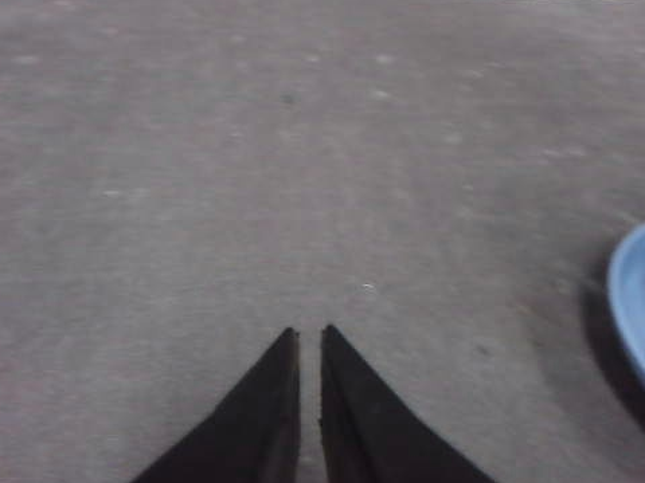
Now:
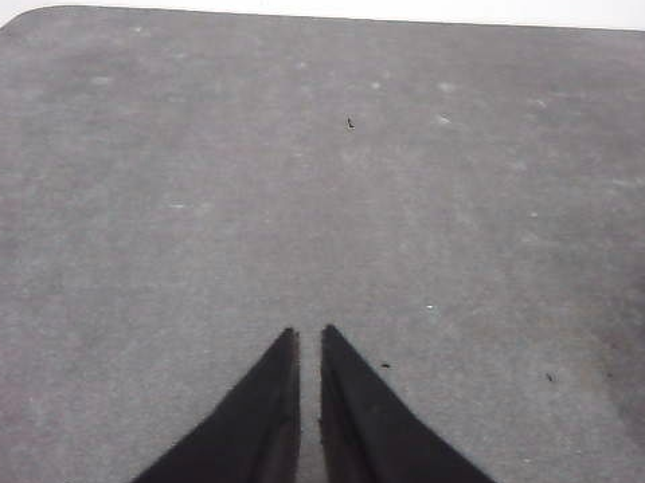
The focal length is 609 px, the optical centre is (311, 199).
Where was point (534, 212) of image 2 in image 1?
[468, 185]
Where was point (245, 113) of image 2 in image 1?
[181, 91]
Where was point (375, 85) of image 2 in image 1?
[312, 58]
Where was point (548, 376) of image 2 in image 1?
[481, 348]
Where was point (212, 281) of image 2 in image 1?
[150, 269]
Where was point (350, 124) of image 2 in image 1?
[287, 100]
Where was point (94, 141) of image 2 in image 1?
[21, 125]
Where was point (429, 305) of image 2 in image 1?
[367, 283]
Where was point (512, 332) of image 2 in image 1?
[447, 306]
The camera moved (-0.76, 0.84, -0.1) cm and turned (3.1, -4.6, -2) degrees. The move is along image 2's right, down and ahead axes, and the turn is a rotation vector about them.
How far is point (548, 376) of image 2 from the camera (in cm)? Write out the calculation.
In image 1: (481, 348)
Lens distortion: small
Corrected for the turn = (481, 348) rotated by (-3.1, 4.6, 2) degrees = (532, 395)
Disparity in y = 395 − 376 = 19 px
Pixels from centre = 395 − 199 = 196 px
Depth = (focal length × move down − pixels from centre × move ahead) ÷ disparity = (609 × 0.84 − 196 × (-0.1)) ÷ 19 = (511.56 − (-19.6)) ÷ 19 = 531.16 ÷ 19 = 28.0 cm
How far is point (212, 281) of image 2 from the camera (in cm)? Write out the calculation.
In image 1: (150, 269)
Lens distortion: small
Corrected for the turn = (150, 269) rotated by (-3.1, 4.6, 2) degrees = (197, 296)
Disparity in x = 197 − 212 = -15 px
Pixels from centre = 197 − 311 = -114 px
Depth = (focal length × move right − pixels from centre × move ahead) ÷ disparity = (609 × (-0.76) − (-114) × (-0.1)) ÷ (-15) = (-462.84 − 11.4) ÷ (-15) = -474.24 ÷ (-15) = 31.6 cm
